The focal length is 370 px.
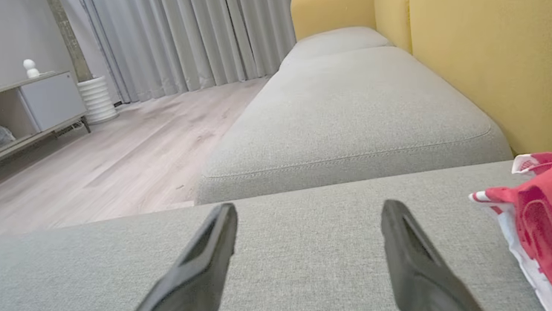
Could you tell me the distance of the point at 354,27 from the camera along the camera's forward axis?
2.55m

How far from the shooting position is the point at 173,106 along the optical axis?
10.755 ft

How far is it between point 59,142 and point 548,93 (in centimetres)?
322.6

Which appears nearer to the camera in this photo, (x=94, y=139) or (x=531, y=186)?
(x=531, y=186)

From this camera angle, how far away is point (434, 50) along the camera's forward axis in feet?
3.65

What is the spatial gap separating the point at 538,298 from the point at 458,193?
15.5cm

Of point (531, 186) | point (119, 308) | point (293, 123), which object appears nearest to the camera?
point (531, 186)

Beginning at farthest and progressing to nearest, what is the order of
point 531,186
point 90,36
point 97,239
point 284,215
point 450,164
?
point 90,36
point 450,164
point 97,239
point 284,215
point 531,186

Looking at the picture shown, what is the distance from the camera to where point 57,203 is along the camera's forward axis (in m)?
1.70

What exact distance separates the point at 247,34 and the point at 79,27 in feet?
5.14

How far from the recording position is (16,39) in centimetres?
292.9

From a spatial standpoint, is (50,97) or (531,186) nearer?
(531,186)

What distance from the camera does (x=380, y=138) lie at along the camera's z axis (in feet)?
1.97

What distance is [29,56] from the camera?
3.01m

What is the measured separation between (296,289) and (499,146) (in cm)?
47.6

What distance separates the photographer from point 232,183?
2.089 feet

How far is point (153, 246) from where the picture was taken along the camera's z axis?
0.37m

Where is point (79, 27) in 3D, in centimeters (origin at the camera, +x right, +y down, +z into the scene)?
(-184.7, -119.8, 366.4)

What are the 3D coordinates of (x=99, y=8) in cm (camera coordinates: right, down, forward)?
(-170.1, -141.8, 376.3)

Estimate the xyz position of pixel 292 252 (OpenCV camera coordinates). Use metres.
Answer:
(0.014, 0.081, 0.300)

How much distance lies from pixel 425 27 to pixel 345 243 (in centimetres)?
112.9

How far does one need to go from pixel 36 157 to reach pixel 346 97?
2624 millimetres

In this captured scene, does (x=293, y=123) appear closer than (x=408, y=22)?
Yes
